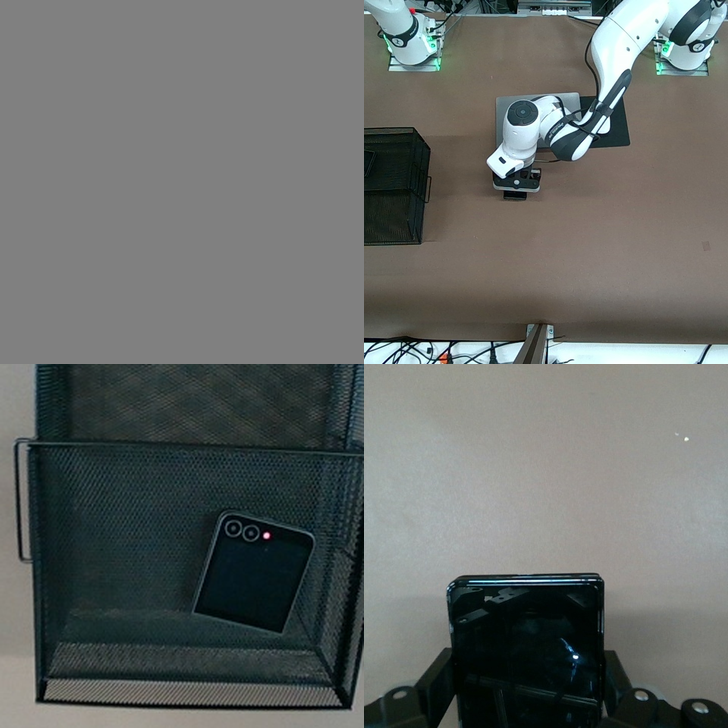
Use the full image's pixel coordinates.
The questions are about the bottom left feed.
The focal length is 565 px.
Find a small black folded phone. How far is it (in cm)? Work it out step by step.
Pixel: (252, 571)
Edge pixels: (239, 624), (269, 521)
Apparent size = sqrt((269 - 239)^2 + (624 - 521)^2) = 107 px
True size ≈ 8.0 cm
Distance = focal length * true size / apparent size = 565 * 8.0 / 107 = 42.2 cm
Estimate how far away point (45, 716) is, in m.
0.61
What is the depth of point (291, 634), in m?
0.55
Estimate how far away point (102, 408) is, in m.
0.51
